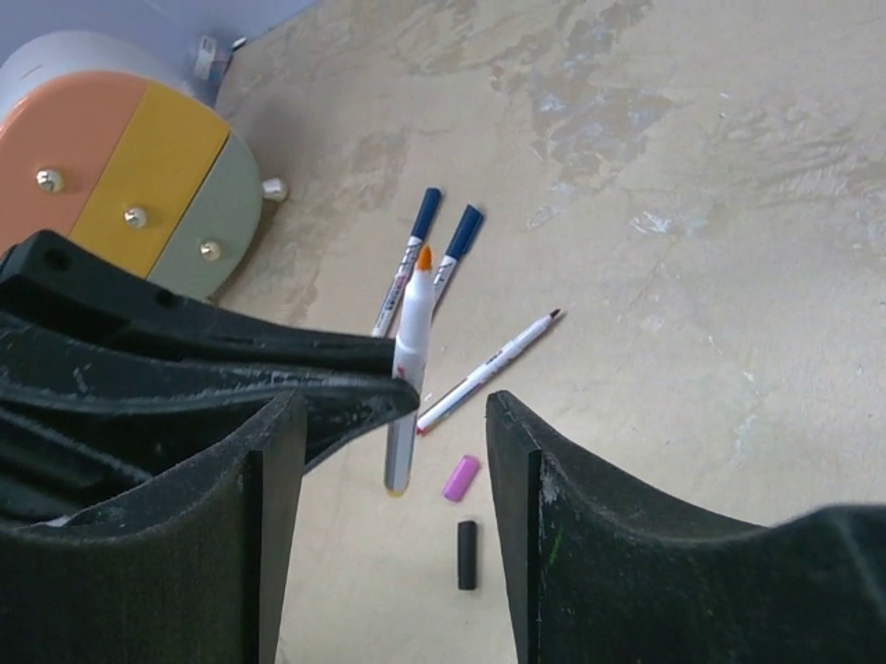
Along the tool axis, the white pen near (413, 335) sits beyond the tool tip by 35 millimetres.
